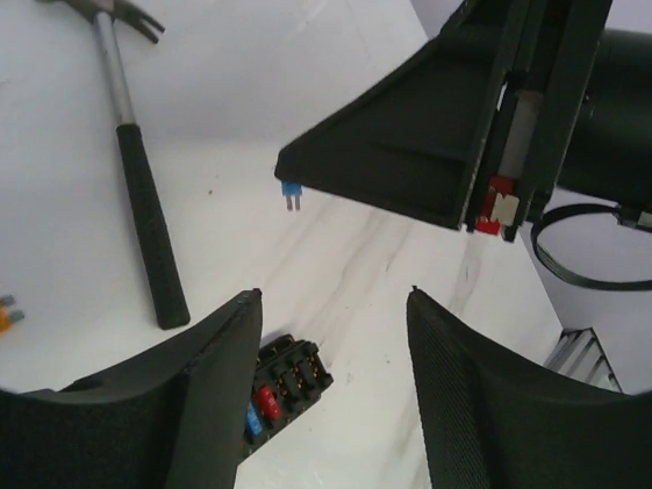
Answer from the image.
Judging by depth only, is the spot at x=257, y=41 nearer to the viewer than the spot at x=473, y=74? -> No
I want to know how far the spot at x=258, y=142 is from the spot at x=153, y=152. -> About 9.4 cm
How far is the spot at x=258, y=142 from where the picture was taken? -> About 38.2 cm
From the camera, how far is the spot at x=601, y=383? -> About 64.5 cm
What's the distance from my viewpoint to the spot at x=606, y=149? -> About 14.3 cm
